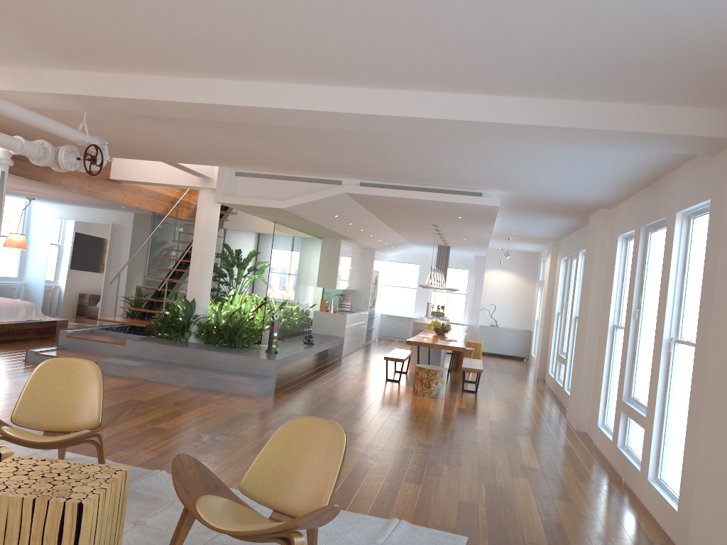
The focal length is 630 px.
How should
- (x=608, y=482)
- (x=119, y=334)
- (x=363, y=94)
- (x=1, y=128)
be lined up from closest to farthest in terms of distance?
(x=363, y=94) < (x=608, y=482) < (x=1, y=128) < (x=119, y=334)

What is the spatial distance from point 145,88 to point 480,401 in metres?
6.31

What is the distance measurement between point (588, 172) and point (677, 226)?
0.96 m

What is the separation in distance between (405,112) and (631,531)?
326 cm

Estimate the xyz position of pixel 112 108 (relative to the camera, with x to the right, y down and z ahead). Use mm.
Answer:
(-1961, -1279, 4920)

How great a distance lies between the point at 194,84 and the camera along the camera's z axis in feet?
14.6

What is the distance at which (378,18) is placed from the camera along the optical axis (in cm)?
308

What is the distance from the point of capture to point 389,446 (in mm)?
5879

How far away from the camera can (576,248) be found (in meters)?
10.0

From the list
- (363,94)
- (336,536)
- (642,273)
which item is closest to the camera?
(336,536)

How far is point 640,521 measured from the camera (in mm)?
4587

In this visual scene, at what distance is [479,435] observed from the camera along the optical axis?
267 inches

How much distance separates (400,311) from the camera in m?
17.4

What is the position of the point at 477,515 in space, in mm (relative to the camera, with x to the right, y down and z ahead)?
(782, 1669, 4322)

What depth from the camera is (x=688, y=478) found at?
4.11 meters

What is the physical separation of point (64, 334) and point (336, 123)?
232 inches

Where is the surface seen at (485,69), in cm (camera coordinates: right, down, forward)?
(70, -117, 361)

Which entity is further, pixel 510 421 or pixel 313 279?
pixel 313 279

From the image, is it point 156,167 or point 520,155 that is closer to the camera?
point 520,155

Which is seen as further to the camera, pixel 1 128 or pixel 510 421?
pixel 510 421

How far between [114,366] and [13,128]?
117 inches

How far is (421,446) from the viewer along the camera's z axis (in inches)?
238

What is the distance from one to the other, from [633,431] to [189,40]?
4.98 m
